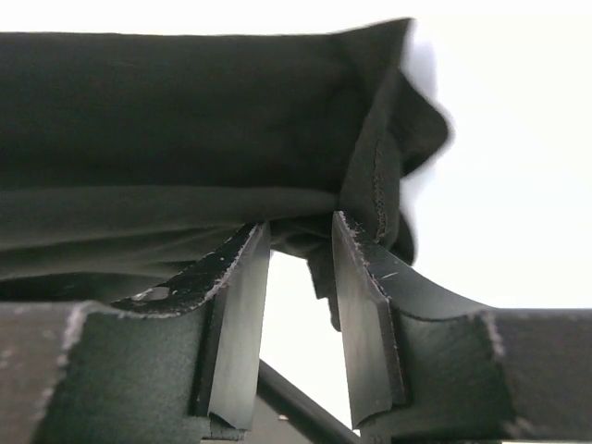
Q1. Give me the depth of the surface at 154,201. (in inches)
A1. roughly 6.3 inches

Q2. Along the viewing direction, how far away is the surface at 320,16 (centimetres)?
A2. roughly 25.6 centimetres

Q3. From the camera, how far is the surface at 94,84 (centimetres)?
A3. roughly 17.5 centimetres

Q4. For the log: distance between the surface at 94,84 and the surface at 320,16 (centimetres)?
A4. roughly 16.2 centimetres

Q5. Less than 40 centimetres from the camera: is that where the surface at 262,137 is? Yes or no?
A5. yes

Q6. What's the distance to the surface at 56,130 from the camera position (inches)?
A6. roughly 6.8 inches

